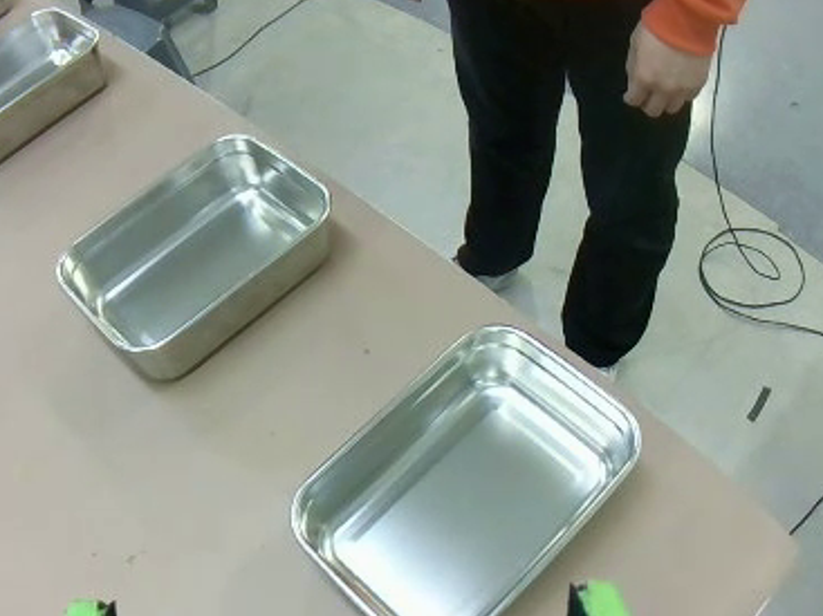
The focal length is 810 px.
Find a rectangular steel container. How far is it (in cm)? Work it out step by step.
Position in the image: (467, 484)
Edges: (351, 599), (578, 373)
Size in pixels = √((578 - 351)² + (599 - 373)²) = 320 px
Actual size ≈ 18.5 cm
Depth = focal length × actual size / size in pixels = 810 × 18.5 / 320 = 46.8 cm
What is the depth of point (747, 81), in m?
1.758
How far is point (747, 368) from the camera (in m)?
1.391
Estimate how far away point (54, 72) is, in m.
0.688
